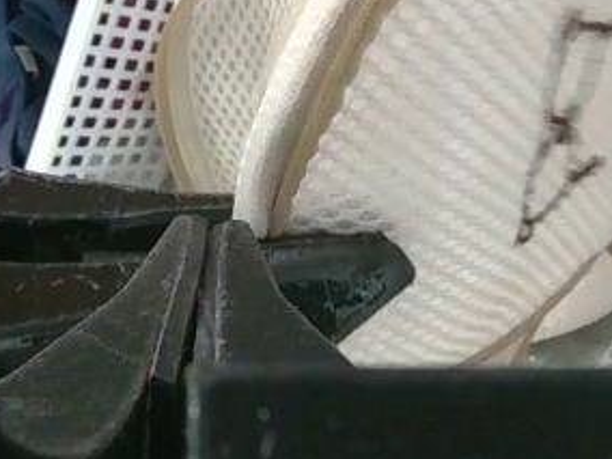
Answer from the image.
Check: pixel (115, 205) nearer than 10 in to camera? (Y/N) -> Y.
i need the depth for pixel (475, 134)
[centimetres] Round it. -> 18 cm.
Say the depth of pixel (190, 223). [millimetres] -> 136 mm.
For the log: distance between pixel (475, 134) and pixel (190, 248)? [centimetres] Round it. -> 8 cm.
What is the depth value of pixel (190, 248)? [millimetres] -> 122 mm.
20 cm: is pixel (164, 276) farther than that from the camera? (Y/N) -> N.
